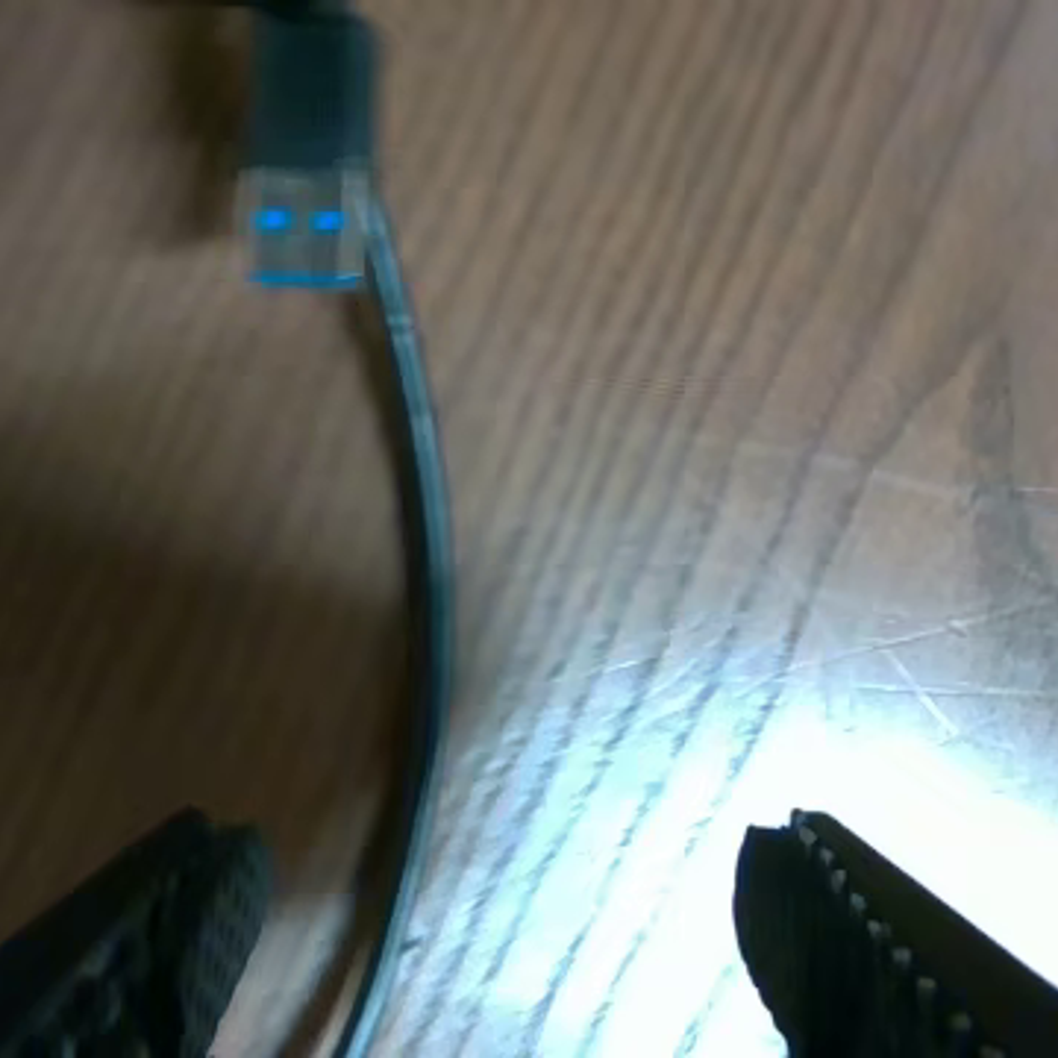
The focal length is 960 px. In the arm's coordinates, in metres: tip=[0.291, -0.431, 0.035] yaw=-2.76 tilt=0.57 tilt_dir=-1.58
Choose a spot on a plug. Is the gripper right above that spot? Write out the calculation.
Plug: pixel (304, 201)
Where the gripper would land: (432, 790)
Error right in the picture ≈ -0.020 m
Error up in the picture ≈ 0.075 m
Picture right, in the arm's axes = (cos(yaw), sin(yaw)) = (cos(-2.76), sin(-2.76)) = (-0.928, -0.372)
Picture up, in the arm's axes = (-sin(yaw), cos(yaw)) = (0.372, -0.928)
Move = error right × picture right + error up × picture up = -0.020 × (-0.928, -0.372) + 0.075 × (0.372, -0.928) = (0.046, -0.062) m
Goal = tip + move = (0.291, -0.431) + (0.046, -0.062) = (0.337, -0.493) m
Distance to move = √(0.046² + (-0.062)²) = 0.077 m
Lined up (within 0.02 m)? 0.077 ≥ 0.02, so no
